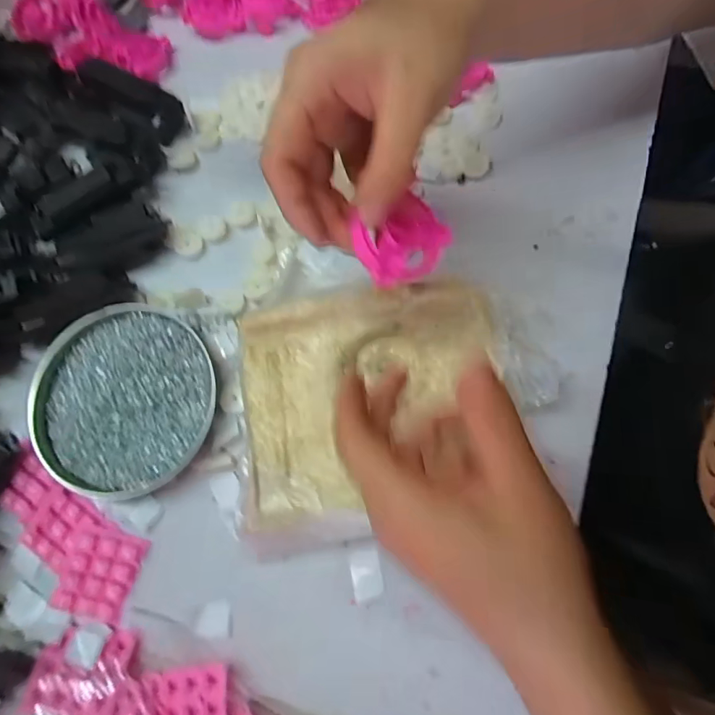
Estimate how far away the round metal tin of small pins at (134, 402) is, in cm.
33.7
